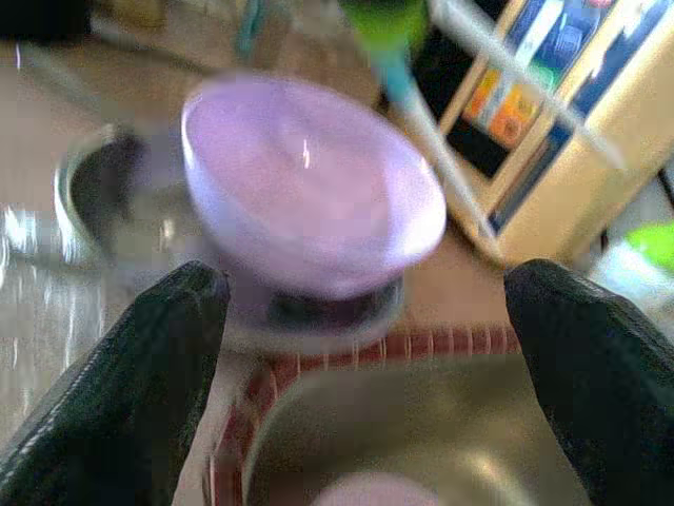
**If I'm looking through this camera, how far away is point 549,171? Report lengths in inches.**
12.0

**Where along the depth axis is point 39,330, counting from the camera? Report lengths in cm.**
15.8

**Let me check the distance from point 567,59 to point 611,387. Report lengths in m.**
0.308

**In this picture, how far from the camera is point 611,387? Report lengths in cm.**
6.4

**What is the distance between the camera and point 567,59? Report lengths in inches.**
11.8

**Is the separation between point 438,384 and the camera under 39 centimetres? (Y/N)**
Y.

